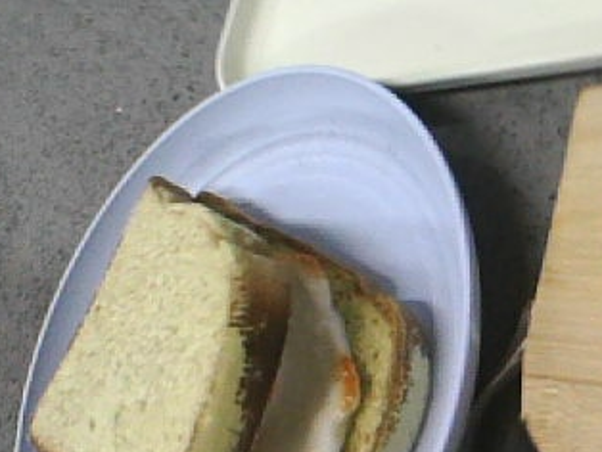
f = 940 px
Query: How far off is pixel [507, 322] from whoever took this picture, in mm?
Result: 284 millimeters.
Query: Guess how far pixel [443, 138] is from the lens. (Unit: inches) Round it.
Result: The camera is 13 inches from pixel [443, 138].
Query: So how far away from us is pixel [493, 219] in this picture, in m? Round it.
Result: Roughly 0.30 meters.
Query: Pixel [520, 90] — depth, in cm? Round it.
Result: About 31 centimeters from the camera.
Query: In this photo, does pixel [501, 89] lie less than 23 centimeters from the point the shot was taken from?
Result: No
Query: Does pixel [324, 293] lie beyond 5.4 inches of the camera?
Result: Yes
